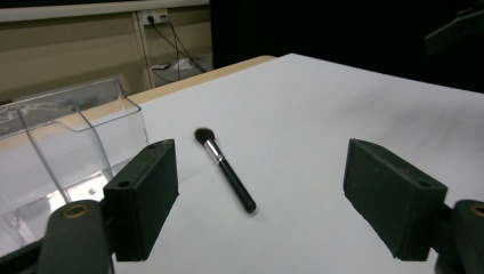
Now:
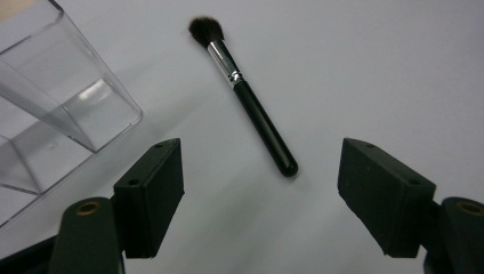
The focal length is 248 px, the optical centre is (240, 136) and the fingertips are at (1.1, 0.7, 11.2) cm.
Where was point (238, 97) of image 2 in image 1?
[220, 169]
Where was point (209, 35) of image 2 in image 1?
[206, 136]
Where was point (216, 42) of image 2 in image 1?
[210, 140]
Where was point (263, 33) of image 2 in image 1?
[240, 138]
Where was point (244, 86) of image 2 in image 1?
[225, 163]
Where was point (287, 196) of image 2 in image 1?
[250, 226]
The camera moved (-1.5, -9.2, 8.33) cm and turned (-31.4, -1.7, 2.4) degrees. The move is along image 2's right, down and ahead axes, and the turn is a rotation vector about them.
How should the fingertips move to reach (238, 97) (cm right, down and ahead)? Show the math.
In image 1: (220, 169)
Lens distortion: small
With the camera's turn undone = (220, 169) rotated by (31.4, 1.7, -2.4) degrees = (225, 27)
Shift in y = 27 - 97 = -70 px
Pixels from centre = 27 - 136 = -109 px
Depth = (focal length * move down - pixels from centre * move ahead) / shift = (248 * (-9.2) - (-109) * 8.33) / (-70) = (-2281.6 - (-907.97)) / (-70) = -1373.63 / (-70) = 19.6 cm
Right of the camera = (x - centre x) * depth / focal length = (238 - 240) * 19.6 / 248 = -0.2 cm
Down from the camera = (y - centre y) * depth / focal length = (97 - 136) * 19.6 / 248 = -3.1 cm
From the fingertips = (right, down, depth) - fingertips = (-0.2, -3.1, 19.6) - (1.1, 0.7, 11.2) = (-1.3, -3.8, 8.4) cm
Would closing now pinch that exact spot? no
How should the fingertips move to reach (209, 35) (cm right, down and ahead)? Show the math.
In image 1: (206, 136)
Lens distortion: small
With the camera's turn undone = (206, 136) rotated by (31.4, 1.7, -2.4) degrees = (205, -13)
Shift in y = -13 - 35 = -48 px
Pixels from centre = -13 - 136 = -149 px
Depth = (focal length * move down - pixels from centre * move ahead) / shift = (248 * (-9.2) - (-149) * 8.33) / (-48) = (-2281.6 - (-1241.17)) / (-48) = -1040.43 / (-48) = 21.7 cm
Right of the camera = (x - centre x) * depth / focal length = (209 - 240) * 21.7 / 248 = -2.7 cm
Down from the camera = (y - centre y) * depth / focal length = (35 - 136) * 21.7 / 248 = -8.8 cm
From the fingertips = (right, down, depth) - fingertips = (-2.7, -8.8, 21.7) - (1.1, 0.7, 11.2) = (-3.8, -9.5, 10.5) cm
Would closing now pinch that exact spot? no
